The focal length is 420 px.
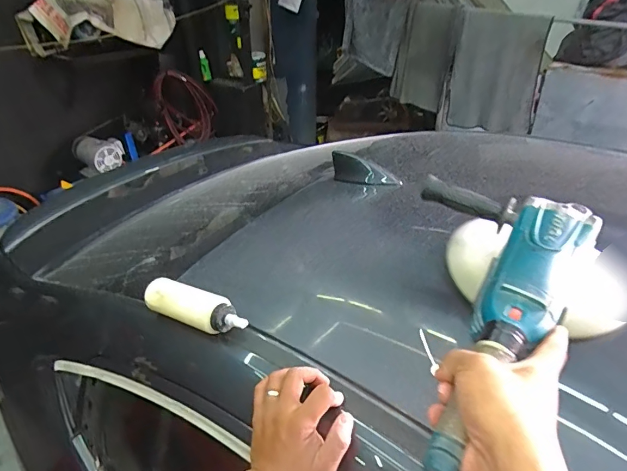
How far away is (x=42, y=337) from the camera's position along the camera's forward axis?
1.960 m

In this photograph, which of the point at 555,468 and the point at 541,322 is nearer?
the point at 555,468

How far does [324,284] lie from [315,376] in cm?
21.1

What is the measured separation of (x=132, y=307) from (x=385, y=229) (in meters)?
0.478

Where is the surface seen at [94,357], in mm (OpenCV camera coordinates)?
(-411, 229, 790)

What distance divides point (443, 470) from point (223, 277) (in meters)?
0.500

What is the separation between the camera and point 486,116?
2.467m

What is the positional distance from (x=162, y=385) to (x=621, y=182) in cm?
98.4

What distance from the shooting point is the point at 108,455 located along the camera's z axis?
82.6 centimetres

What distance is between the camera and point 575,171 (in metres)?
0.929

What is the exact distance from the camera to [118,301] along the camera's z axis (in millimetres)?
797

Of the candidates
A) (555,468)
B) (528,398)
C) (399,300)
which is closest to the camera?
(555,468)

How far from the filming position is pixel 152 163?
177.8 centimetres

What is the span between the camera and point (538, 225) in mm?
479

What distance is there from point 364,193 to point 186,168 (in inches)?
59.00

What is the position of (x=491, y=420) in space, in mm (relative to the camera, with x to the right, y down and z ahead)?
(116, 120, 273)

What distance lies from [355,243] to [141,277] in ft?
1.461

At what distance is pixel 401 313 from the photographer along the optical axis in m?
0.626

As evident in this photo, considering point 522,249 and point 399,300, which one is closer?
point 522,249

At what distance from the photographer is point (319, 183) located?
3.436ft

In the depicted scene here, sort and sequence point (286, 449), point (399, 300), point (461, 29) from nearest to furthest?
point (286, 449) < point (399, 300) < point (461, 29)

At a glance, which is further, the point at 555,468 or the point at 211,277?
the point at 211,277

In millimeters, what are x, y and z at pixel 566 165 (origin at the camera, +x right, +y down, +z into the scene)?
(578, -158, 958)
